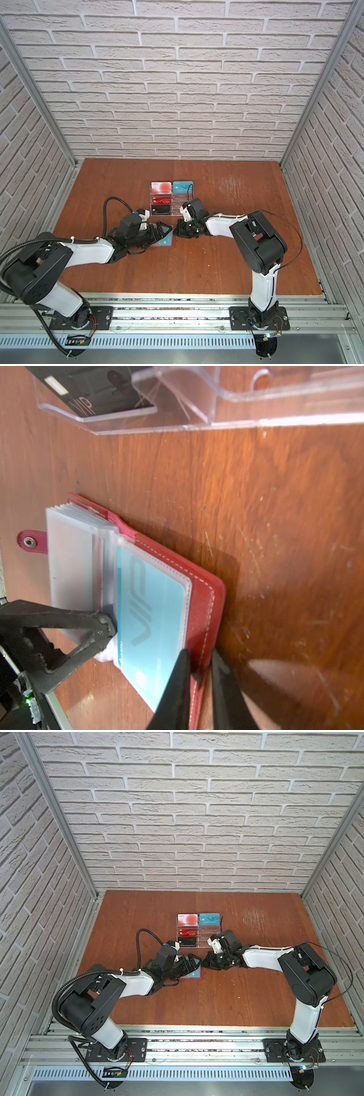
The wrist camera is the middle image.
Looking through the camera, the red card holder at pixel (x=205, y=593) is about 8.3 centimetres away.
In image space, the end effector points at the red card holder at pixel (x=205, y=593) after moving up.
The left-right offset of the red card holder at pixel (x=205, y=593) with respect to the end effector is 0.3 centimetres to the right.
